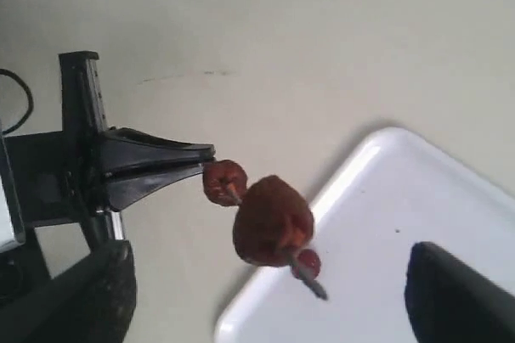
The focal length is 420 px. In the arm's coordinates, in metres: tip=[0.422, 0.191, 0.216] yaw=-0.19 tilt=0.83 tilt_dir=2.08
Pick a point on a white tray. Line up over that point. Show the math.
White tray: at (399, 194)
Going straight down, the gripper lands at: (450, 265)
Gap right in the picture: about -0.035 m
Gap up in the picture: about 0.055 m
Picture right, in the arm's axes = (cos(yaw), sin(yaw)) = (cos(-0.19), sin(-0.19)) = (0.982, -0.189)
Picture up, in the arm's axes = (-sin(yaw), cos(yaw)) = (0.189, 0.982)
Move = gap right * picture right + gap up * picture up = -0.035 * (0.982, -0.189) + 0.055 * (0.189, 0.982) = (-0.024, 0.061) m
Goal = tip + move = (0.422, 0.191) + (-0.024, 0.061) = (0.398, 0.252) m
Length of the move = sqrt((-0.024)^2 + 0.061^2) = 0.066 m
Lined up to begin with (within 0.02 m)? 0.066 >= 0.02, so no
